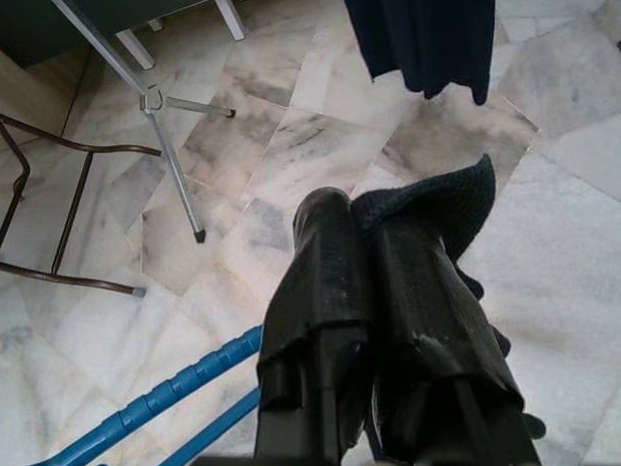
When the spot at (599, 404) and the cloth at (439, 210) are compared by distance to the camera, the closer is the cloth at (439, 210).
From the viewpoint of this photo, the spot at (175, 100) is 1017 millimeters away.
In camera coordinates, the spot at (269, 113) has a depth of 1209 millimeters.
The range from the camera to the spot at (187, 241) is 1091 millimeters.
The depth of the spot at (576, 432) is 671 millimeters.
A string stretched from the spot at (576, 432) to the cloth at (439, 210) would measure 794 millimeters.
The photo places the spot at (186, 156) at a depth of 1238 millimeters.
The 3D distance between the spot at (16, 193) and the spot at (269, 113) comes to 790 millimeters.
